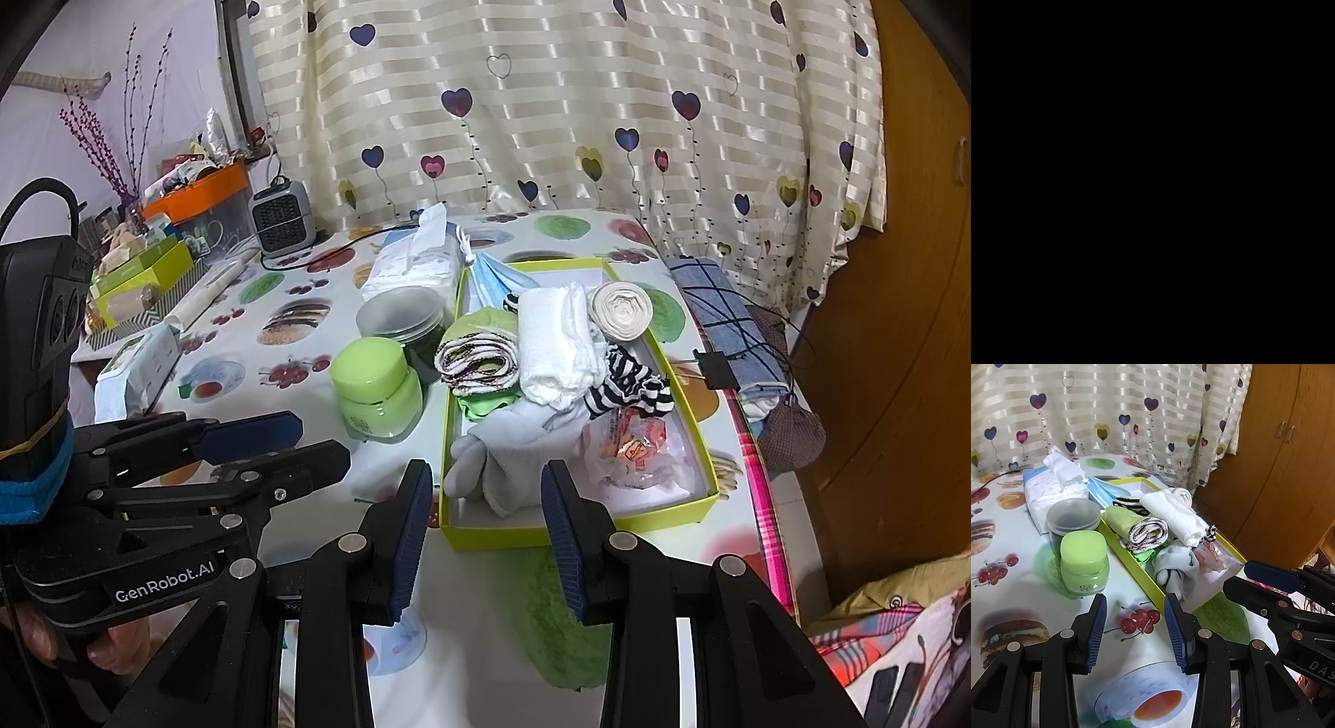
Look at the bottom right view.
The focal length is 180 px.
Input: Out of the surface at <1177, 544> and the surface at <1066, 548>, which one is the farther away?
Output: The surface at <1177, 544> sits farther back.
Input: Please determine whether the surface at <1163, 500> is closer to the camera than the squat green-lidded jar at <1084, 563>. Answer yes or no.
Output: no
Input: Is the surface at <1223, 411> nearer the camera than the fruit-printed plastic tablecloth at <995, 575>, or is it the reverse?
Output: The fruit-printed plastic tablecloth at <995, 575> is closer.
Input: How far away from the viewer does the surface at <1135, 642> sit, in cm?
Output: Close to 17.3 centimeters.
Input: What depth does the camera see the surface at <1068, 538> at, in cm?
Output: 17.3 centimeters from the camera.
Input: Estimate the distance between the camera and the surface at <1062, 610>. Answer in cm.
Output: About 17.6 centimeters from the camera.
